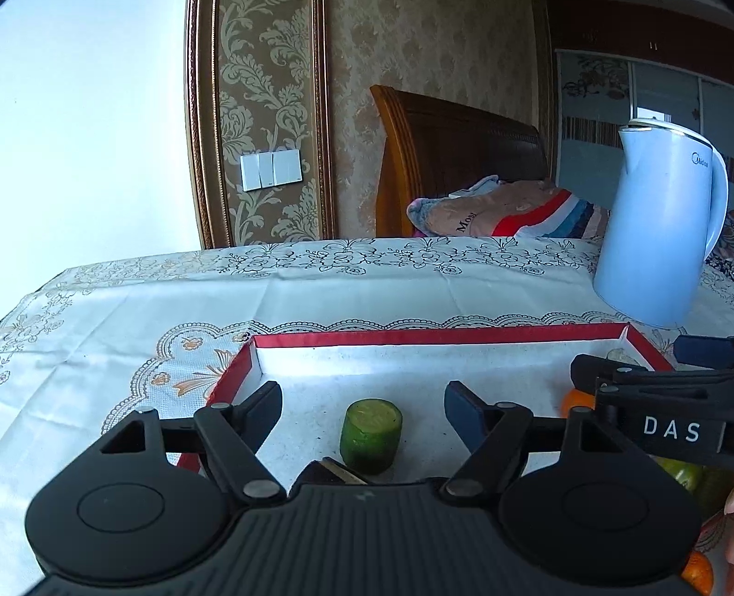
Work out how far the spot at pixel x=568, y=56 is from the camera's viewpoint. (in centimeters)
Close to 244.0 centimeters.
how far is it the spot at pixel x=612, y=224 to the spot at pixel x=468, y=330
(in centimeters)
Somewhere around 26.8 centimeters.
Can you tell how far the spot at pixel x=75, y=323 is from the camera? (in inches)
Its depth is about 12.6 inches.
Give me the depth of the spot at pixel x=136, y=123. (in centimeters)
Approximately 57.0 centimeters.
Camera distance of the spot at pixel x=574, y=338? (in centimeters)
About 24.3 centimeters.
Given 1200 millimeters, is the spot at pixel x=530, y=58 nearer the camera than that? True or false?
false
